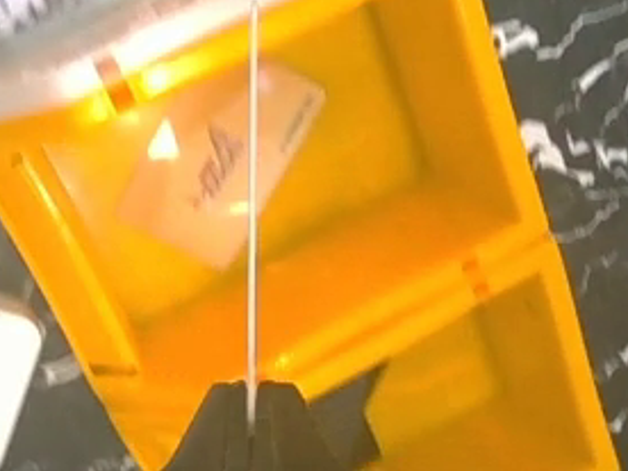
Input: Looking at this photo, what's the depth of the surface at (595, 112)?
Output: 0.458 m
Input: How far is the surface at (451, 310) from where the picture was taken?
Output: 0.366 m
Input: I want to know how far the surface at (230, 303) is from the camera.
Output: 0.398 m
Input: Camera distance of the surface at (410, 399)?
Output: 0.464 m
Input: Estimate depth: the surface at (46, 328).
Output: 0.400 m
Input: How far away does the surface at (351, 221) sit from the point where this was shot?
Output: 0.423 m
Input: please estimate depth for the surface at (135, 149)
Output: 0.387 m
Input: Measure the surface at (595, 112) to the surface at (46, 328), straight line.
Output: 0.262 m
